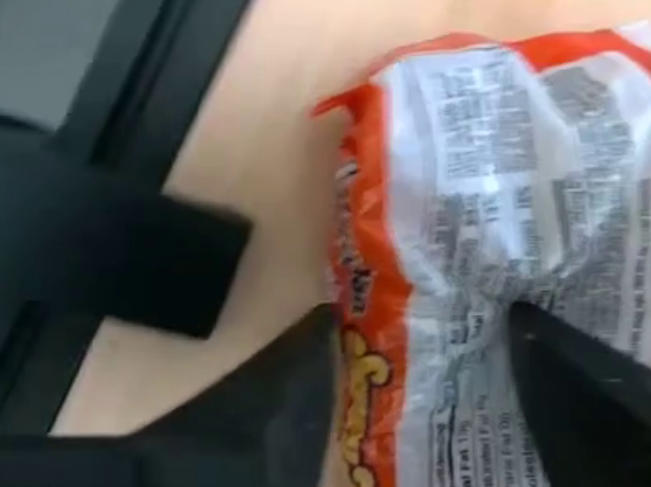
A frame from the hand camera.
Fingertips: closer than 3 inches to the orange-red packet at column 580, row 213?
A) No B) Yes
B

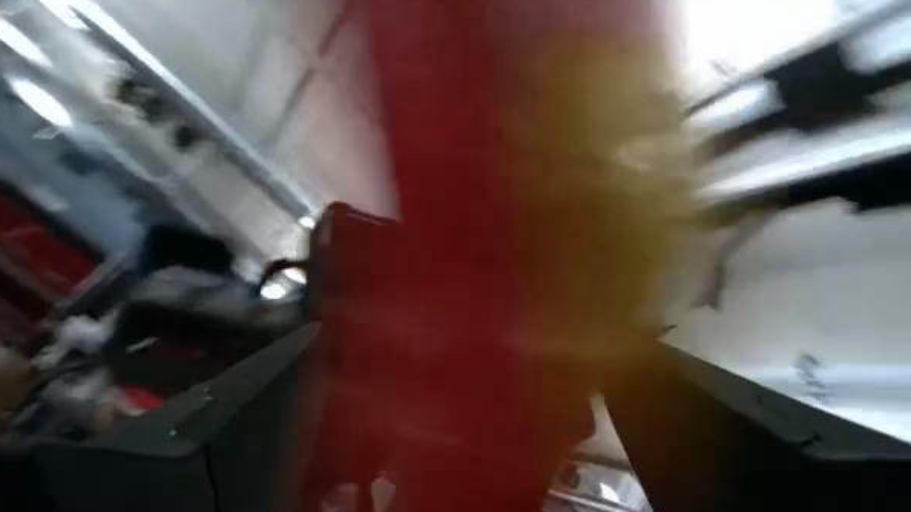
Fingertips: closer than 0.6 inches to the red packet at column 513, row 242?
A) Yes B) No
B

